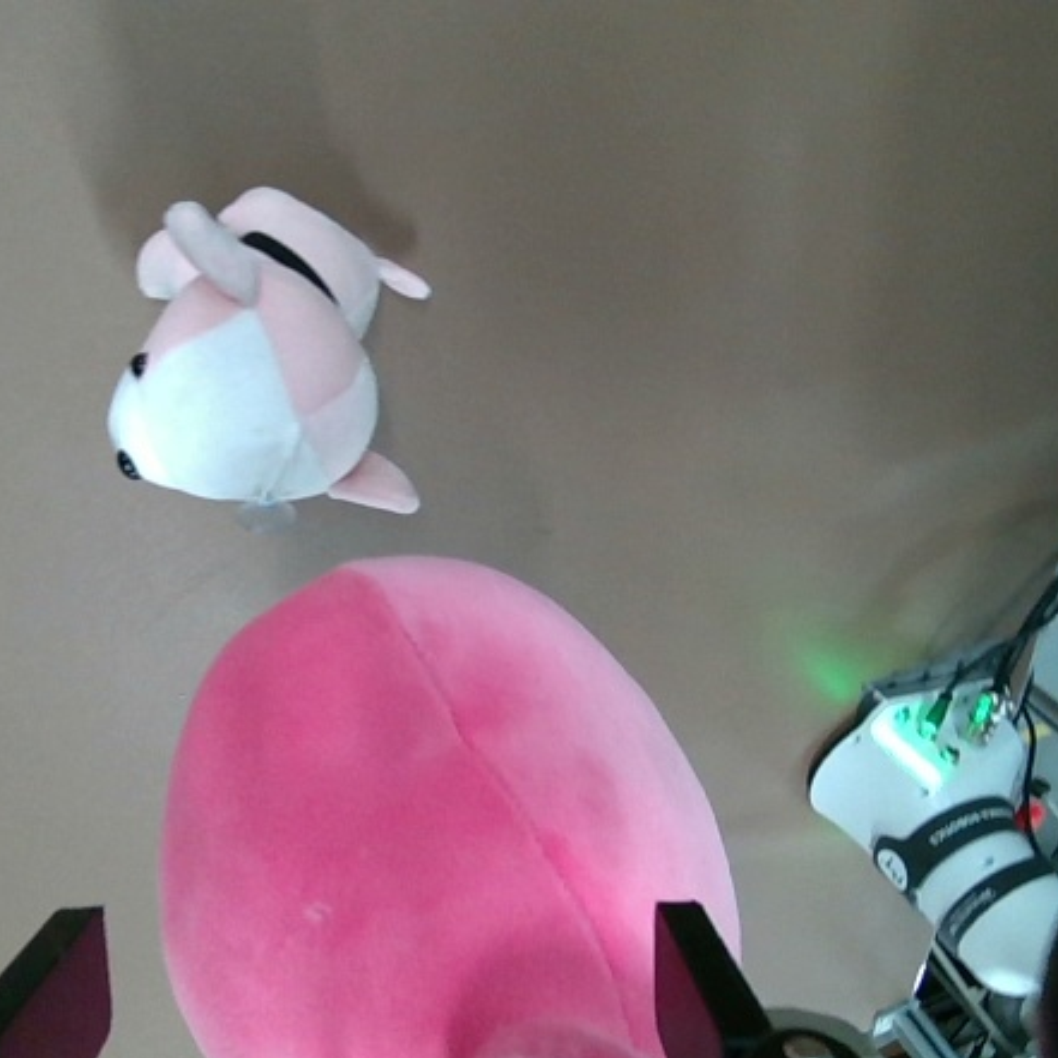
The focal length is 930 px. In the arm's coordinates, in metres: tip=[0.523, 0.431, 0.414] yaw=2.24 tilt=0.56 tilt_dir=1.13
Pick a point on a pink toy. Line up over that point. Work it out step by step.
Pink toy: pixel (248, 397)
Spot straight below the gripper: (233, 373)
Offset right in the image ~ 0.004 m
Offset up in the image ~ -0.008 m
Image right, in the arm's axes = (cos(yaw), sin(yaw)) = (cos(2.24), sin(2.24)) = (-0.620, 0.784)
Image up, in the arm's axes = (-sin(yaw), cos(yaw)) = (-0.784, -0.620)
Move = offset right * image right + offset up * image up = 0.004 * (-0.620, 0.784) + (-0.008) * (-0.784, -0.620) = (0.004, 0.008) m
Goal = tip + move = (0.523, 0.431) + (0.004, 0.008) = (0.527, 0.439) m
Length of the move = sqrt(0.004**2 + 0.008**2) = 0.009 m
Already lined up (within 0.02 m)? 0.009 < 0.02, so yes
